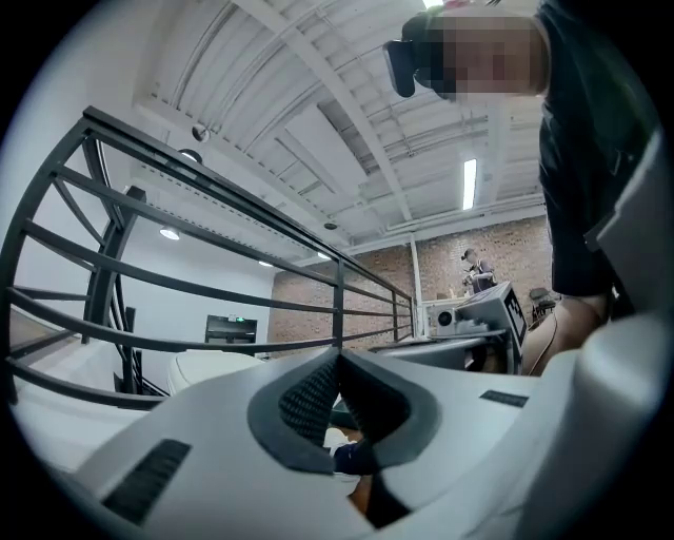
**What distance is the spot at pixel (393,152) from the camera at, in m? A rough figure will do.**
2.4

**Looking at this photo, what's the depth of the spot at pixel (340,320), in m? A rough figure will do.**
1.1

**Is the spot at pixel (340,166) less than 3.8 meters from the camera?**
Yes

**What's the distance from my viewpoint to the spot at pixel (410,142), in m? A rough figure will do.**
2.2

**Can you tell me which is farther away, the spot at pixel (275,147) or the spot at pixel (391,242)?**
spot at pixel (391,242)

